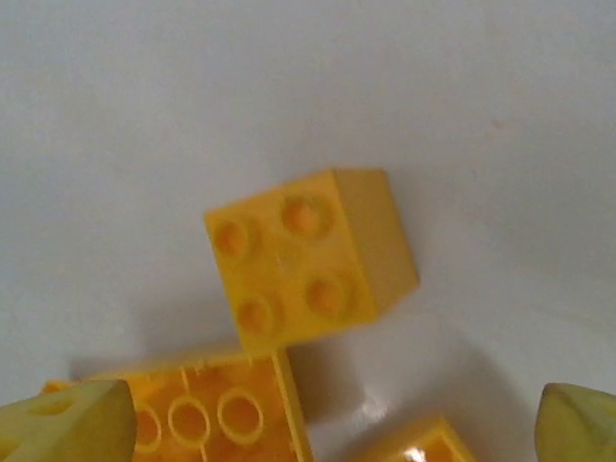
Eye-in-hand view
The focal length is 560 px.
nearer of the studs-up brick at column 310, row 250 and the spot at column 267, row 409: the studs-up brick at column 310, row 250
more distant of the spot at column 50, row 54 / the spot at column 260, row 262: the spot at column 50, row 54
the spot at column 81, row 143 range from camera: 18.2 cm
the studs-up brick at column 310, row 250 / the spot at column 548, row 181 distance: 6.0 cm
